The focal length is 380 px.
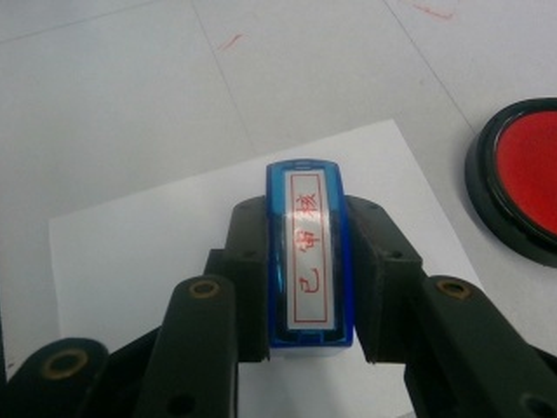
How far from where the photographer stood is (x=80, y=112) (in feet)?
0.542

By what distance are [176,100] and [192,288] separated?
120mm

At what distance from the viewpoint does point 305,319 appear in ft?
0.269

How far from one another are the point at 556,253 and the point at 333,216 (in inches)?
3.75

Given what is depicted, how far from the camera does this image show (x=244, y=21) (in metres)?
0.186

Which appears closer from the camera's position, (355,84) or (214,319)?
(214,319)

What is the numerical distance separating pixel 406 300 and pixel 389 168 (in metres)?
0.091

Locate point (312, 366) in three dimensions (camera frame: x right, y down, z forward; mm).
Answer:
(11, 53, 128)

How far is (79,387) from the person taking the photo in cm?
5.2

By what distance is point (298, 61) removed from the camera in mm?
177

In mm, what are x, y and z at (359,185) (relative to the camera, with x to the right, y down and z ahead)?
(33, -9, 153)

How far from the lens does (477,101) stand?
17.0cm

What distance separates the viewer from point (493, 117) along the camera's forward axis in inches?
6.01

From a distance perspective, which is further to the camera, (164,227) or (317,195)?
(164,227)

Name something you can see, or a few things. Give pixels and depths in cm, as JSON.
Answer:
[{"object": "white paper sheet", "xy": [138, 249], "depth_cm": 14.2}, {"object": "blue stamp", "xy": [308, 253], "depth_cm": 8.6}]

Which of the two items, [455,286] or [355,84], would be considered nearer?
[455,286]

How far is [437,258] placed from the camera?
0.466 feet

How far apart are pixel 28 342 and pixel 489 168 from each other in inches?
7.02
